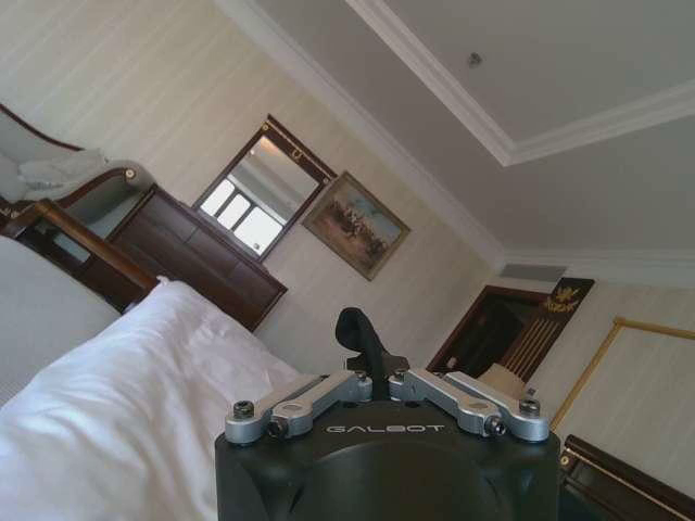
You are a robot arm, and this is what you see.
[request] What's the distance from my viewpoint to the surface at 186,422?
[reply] I'd say 523 millimeters.
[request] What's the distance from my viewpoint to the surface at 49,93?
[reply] I'd say 3061 millimeters.
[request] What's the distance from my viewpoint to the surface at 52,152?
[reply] I'd say 2983 millimeters.
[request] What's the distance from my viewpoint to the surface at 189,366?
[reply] I'd say 767 millimeters.
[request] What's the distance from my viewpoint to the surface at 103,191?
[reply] I'd say 2645 millimeters.
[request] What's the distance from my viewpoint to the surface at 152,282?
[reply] I'd say 1505 millimeters.
